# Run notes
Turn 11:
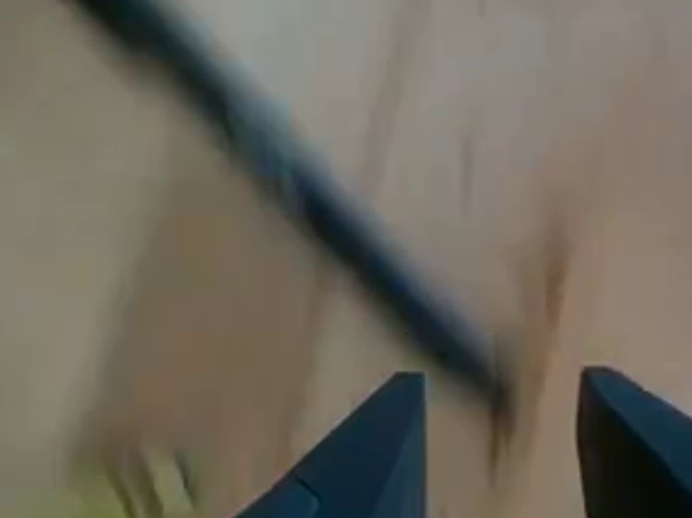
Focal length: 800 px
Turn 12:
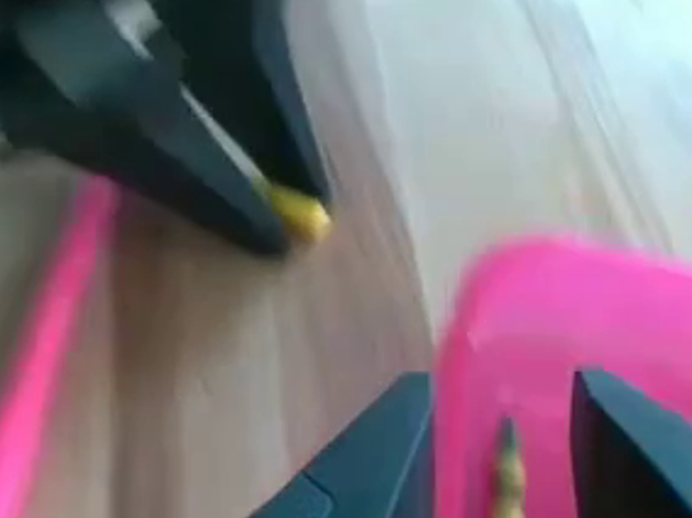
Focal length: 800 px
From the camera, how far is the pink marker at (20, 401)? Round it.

20cm

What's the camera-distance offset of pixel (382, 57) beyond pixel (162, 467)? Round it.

9cm

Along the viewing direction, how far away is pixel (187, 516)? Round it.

20cm

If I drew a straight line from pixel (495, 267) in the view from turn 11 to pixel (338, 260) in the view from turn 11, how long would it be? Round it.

3cm

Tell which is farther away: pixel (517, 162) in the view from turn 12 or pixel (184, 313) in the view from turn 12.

pixel (517, 162) in the view from turn 12

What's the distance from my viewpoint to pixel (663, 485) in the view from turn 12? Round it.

7cm

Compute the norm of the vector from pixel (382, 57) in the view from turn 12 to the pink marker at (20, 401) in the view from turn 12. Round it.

17cm

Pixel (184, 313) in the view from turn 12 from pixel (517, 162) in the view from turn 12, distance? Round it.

12cm

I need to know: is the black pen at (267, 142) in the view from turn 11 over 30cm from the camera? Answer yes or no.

no

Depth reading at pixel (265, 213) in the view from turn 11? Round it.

16cm

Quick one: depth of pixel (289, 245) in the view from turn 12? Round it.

24cm

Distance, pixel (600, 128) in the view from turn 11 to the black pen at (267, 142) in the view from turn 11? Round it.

7cm

